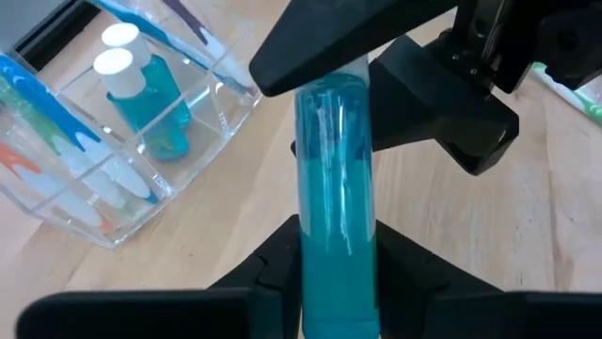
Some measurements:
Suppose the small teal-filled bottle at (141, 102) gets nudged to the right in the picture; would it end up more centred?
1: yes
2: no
1
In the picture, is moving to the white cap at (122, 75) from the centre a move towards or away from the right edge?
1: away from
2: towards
1
